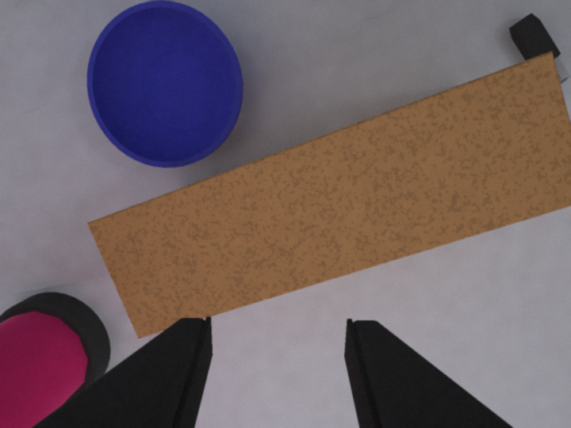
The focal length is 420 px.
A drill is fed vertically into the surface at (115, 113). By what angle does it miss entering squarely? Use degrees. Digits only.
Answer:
63
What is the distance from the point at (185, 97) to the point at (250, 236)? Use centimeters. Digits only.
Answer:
15.0
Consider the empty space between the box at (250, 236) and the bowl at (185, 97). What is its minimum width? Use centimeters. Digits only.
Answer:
1.2
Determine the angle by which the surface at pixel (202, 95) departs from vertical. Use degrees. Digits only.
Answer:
90
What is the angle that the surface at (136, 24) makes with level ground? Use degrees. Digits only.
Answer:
69
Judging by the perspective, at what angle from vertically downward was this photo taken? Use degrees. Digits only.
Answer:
13
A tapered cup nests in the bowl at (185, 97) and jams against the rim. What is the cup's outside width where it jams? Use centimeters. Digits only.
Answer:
9.1
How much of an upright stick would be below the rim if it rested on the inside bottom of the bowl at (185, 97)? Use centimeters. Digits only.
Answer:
3.2
